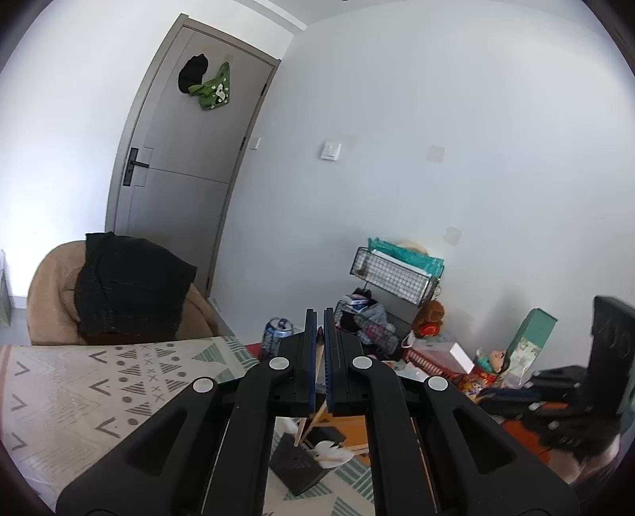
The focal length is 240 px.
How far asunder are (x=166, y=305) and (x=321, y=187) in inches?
33.19

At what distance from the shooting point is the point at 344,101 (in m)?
1.028

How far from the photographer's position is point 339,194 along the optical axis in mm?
1032

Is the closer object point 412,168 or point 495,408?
point 495,408

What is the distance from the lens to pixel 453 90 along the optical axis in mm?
676

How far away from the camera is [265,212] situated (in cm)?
137.8

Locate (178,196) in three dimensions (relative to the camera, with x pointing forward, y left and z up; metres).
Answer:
(1.399, 0.917, 0.381)

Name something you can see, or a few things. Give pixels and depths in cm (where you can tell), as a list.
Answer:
- black holder (296,463): 22.4 cm
- thin wooden chopstick (299,432)
- white spoon (333,453): 20.7 cm

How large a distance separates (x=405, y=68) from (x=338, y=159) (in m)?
0.555

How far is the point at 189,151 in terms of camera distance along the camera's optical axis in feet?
4.352

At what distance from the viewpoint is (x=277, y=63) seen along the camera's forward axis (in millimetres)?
1412

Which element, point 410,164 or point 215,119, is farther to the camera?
point 215,119

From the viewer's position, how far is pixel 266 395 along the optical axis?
67mm

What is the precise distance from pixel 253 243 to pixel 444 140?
116.5 cm

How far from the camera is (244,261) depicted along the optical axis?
150.5 centimetres

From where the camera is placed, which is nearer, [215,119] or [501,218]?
[501,218]

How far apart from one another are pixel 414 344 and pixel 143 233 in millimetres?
1621

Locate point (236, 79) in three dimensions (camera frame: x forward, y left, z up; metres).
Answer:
(1.291, 0.555, 1.191)
